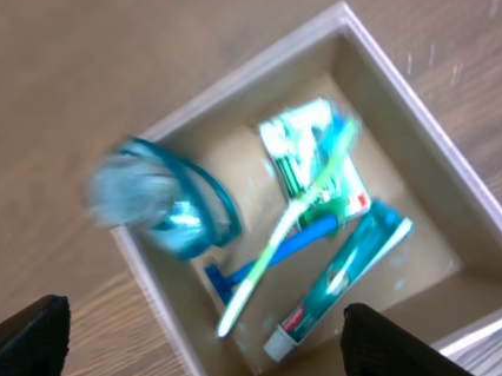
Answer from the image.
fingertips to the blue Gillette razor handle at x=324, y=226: 200 mm
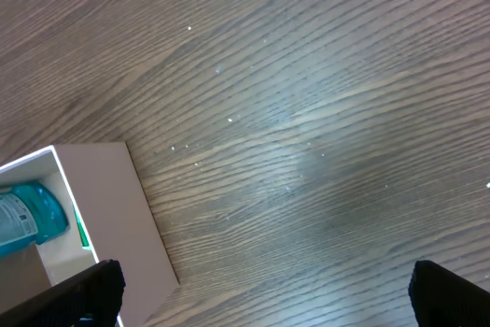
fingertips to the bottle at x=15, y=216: 365 mm
